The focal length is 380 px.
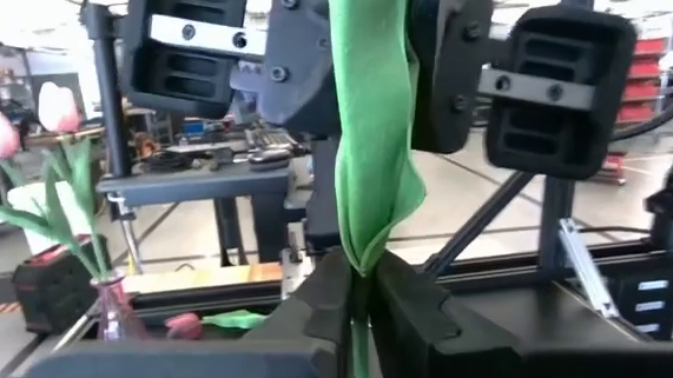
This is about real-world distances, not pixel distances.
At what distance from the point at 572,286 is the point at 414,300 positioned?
2.107 feet

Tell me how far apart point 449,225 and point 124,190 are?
252.5 centimetres

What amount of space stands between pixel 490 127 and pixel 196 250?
2852 mm

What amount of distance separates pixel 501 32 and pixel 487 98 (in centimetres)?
2.7

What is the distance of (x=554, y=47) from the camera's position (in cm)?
15.0

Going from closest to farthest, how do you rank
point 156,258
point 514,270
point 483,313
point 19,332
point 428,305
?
point 428,305, point 483,313, point 514,270, point 19,332, point 156,258

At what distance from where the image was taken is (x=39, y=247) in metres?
2.464

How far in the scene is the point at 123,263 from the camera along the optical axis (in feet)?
8.610

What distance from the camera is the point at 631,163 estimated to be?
4.289m

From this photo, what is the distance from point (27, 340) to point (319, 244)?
82.03 inches

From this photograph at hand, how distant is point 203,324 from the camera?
54.1cm

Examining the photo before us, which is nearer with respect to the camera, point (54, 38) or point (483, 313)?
point (483, 313)

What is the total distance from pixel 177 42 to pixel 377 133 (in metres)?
0.098

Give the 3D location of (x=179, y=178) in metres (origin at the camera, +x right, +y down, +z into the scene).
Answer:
(-0.366, -0.025, 0.879)

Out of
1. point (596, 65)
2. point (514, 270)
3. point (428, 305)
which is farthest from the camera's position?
point (514, 270)

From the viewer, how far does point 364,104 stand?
7.6 cm

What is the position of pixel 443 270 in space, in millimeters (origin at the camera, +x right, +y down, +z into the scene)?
(166, 127, 595)

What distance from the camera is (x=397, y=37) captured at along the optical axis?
7.4 cm

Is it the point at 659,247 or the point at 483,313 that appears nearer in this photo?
the point at 483,313

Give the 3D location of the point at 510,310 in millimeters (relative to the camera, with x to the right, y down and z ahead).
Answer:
(248, 173, 545)

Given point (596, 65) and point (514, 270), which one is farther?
point (514, 270)

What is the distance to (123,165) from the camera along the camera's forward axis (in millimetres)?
896

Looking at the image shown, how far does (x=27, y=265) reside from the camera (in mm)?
1797
